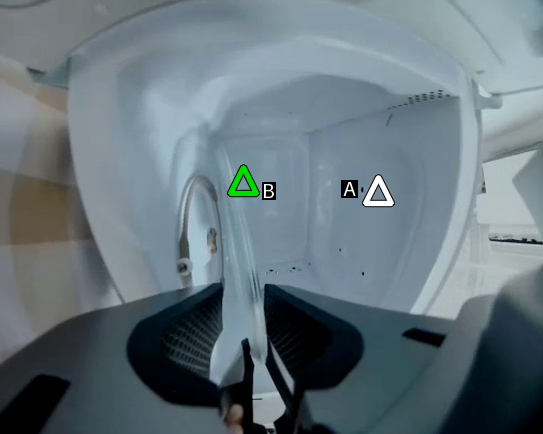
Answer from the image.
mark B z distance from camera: 306 millimetres
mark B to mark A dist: 227 millimetres
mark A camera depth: 169 millimetres
